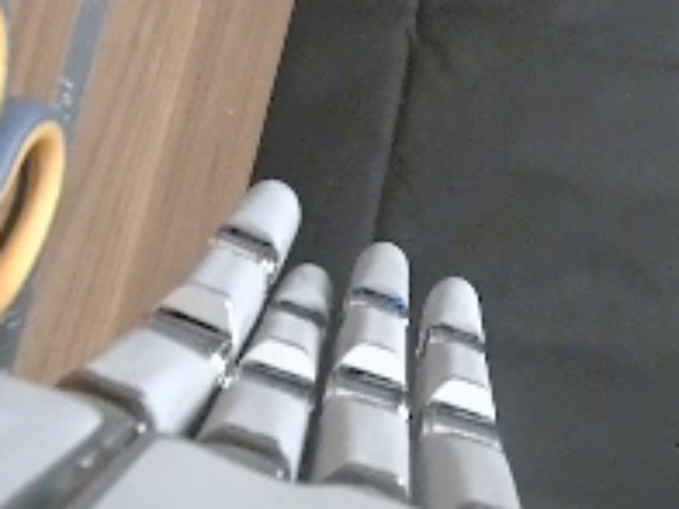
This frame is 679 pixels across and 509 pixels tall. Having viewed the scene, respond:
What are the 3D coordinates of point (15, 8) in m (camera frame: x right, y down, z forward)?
(-0.080, -0.057, 0.218)

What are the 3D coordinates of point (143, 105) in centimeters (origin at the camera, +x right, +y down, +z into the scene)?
(-7.2, -5.2, 31.9)

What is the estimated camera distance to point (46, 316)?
0.275 metres

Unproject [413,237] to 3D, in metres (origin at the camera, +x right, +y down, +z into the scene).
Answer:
(0.054, -0.010, 0.518)

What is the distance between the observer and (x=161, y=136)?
1.131 feet

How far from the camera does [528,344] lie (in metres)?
0.510

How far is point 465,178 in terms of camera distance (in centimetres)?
52.0

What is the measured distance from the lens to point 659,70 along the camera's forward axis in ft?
1.704

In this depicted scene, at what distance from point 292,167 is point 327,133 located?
31 millimetres

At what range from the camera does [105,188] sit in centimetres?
30.0

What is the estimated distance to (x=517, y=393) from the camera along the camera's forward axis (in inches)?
20.03

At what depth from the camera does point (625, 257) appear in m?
0.511

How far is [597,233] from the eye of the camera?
51.3cm
